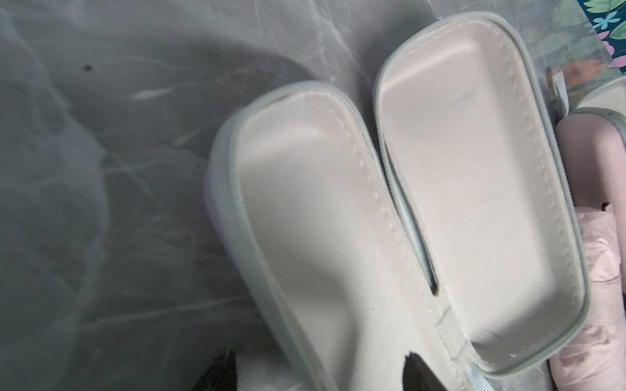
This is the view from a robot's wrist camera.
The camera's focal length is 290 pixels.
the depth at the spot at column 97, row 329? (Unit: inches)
The depth is 3.2 inches.
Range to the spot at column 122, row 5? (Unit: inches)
3.7 inches or so.
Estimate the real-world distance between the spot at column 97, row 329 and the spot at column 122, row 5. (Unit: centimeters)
My estimate is 8.9 centimeters.
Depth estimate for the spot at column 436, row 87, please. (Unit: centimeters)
The depth is 14.6 centimeters.
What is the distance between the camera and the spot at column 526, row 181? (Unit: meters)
0.156 meters, roughly.
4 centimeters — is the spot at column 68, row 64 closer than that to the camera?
no
